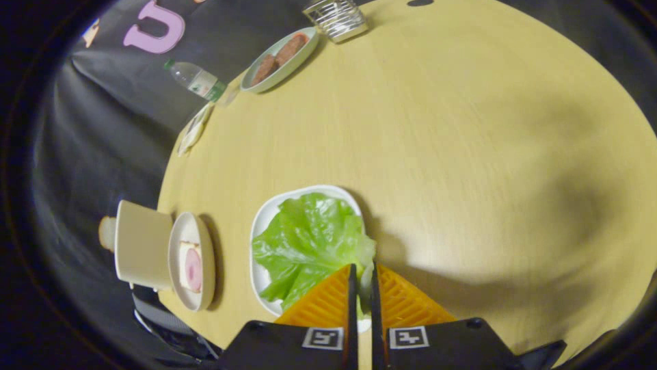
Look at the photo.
**Question:** Of the worktop located at (470, 132) and pixel (234, 98), which has the smaller depth?
**Answer:** The worktop located at (470, 132).

**Question:** Tell me how far into the scene pixel (380, 185) sits, measured from the camera. Give it in cm.
**Answer:** 18.6cm.

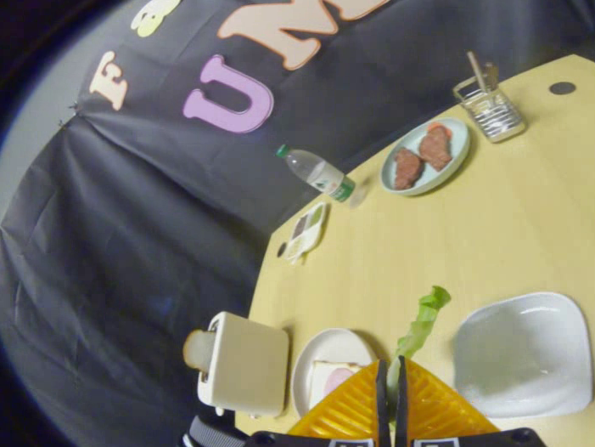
**Question:** Of the white toaster located at (243, 362) and the small white tray located at (305, 231), which has the smaller depth?
**Answer:** The white toaster.

**Question:** Tell me how far into the scene the white square tray located at (526, 353) sits, measured from the camera. Give it in cm.
**Answer:** 16.3cm.

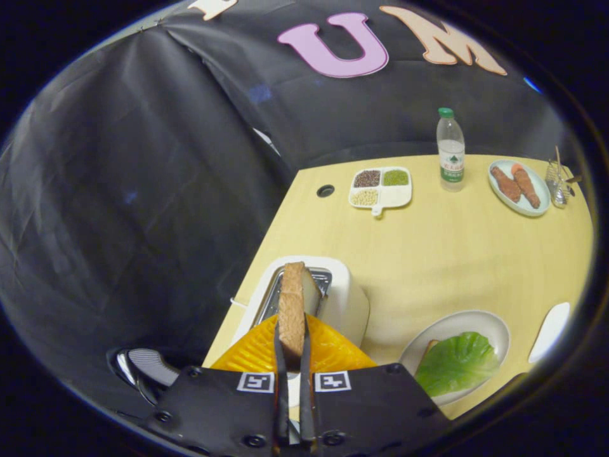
**Question:** Of the tan bread slice located at (291, 305) and the white toaster located at (344, 298), which has the smaller depth?
**Answer:** The tan bread slice.

**Question:** Tell me how far into the scene pixel (179, 310) sits, measured from the camera. Give it in cm.
**Answer:** 62.7cm.

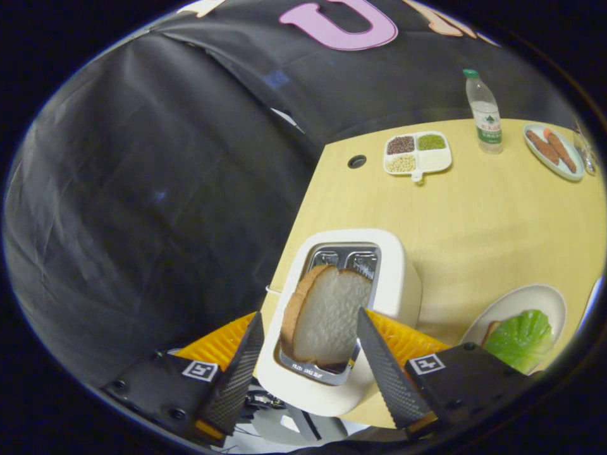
**Question:** Of pixel (222, 177) and pixel (435, 189), which has the smaller depth?
**Answer:** Pixel (435, 189).

**Question:** Tell me how far into the scene pixel (368, 124) sits, measured from the camera. Give it in cm.
**Answer:** 63.6cm.

